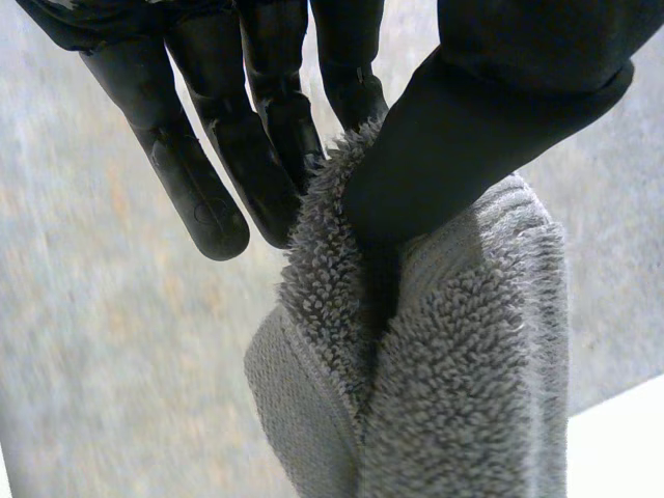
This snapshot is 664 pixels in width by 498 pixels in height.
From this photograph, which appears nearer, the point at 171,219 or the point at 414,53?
the point at 171,219

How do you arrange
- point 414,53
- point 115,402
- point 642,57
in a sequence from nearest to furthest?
point 115,402, point 414,53, point 642,57

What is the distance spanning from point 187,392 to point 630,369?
0.84m

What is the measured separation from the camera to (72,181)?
24.62 inches

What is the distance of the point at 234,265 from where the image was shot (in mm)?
666

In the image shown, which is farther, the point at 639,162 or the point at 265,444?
the point at 639,162

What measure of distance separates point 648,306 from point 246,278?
2.701 ft

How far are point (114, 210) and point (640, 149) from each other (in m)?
1.07

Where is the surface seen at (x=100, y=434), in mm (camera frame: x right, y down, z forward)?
(-340, 266, 590)

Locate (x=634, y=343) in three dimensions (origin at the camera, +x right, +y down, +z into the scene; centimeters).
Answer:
(61.3, 18.6, 82.0)

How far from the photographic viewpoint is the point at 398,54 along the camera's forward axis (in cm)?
78.2

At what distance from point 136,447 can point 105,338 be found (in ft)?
0.55

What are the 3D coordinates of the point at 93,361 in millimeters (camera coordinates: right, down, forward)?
(-356, 162, 601)

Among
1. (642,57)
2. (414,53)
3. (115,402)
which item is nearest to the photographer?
(115,402)

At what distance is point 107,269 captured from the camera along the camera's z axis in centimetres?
62.1

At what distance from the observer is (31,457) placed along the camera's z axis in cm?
56.8

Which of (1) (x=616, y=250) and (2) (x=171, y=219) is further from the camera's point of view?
(1) (x=616, y=250)

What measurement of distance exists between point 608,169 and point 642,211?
0.12 metres

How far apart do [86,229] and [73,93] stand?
0.22 metres

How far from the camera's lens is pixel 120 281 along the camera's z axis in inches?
24.56

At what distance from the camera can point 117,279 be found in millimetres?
623

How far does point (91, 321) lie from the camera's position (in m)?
0.61

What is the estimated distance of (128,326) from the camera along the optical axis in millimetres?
618
